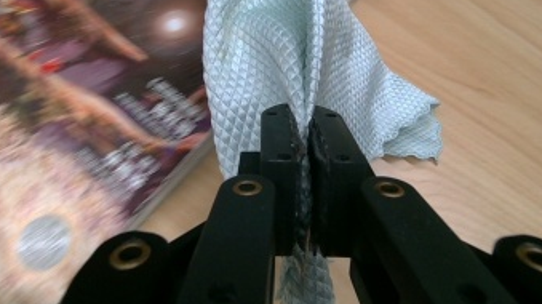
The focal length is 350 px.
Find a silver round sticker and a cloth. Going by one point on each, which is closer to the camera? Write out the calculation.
Silver round sticker: at (45, 239), depth ≈ 16.3 cm
Cloth: at (291, 55), depth ≈ 10.8 cm
Comparison: 10.8 < 16.3
Answer: cloth
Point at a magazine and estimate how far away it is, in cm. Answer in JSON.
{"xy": [71, 125], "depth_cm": 17.9}
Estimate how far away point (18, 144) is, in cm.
17.8
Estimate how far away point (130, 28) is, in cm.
20.1
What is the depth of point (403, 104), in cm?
19.6
